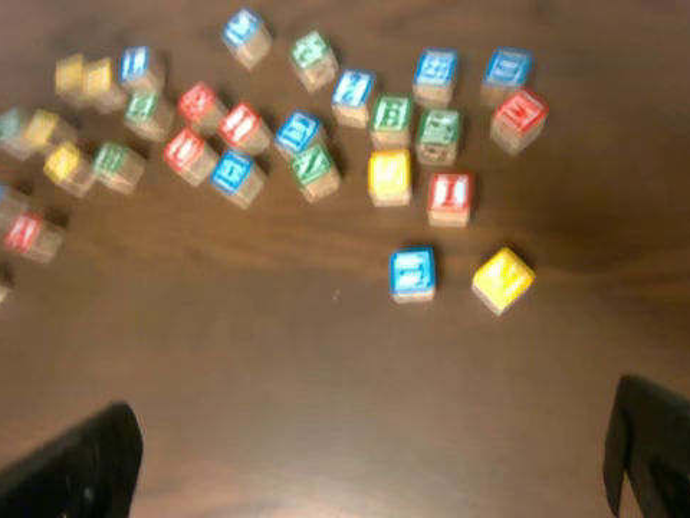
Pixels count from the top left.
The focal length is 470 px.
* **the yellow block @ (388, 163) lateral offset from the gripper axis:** right by 0.020 m
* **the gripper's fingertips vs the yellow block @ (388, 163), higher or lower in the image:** lower
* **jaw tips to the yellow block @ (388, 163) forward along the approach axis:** 0.295 m
